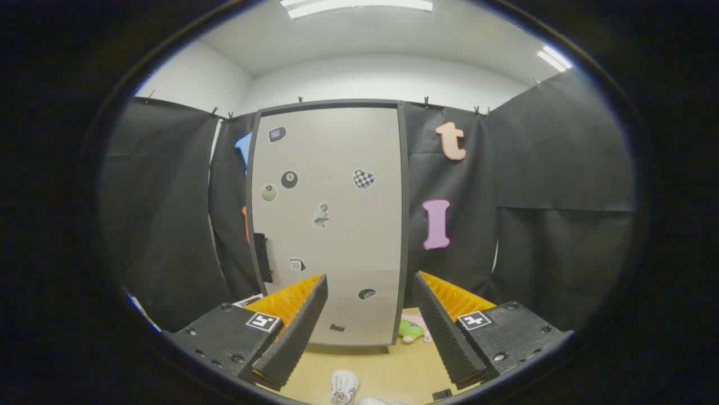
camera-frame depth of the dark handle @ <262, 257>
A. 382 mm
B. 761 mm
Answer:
A
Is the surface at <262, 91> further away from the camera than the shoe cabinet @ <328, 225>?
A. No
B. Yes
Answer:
B
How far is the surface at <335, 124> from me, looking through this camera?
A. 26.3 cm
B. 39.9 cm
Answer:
B
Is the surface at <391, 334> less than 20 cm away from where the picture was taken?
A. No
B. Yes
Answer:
A
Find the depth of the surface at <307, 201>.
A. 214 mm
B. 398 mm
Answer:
B
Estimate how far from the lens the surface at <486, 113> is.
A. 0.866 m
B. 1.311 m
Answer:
A
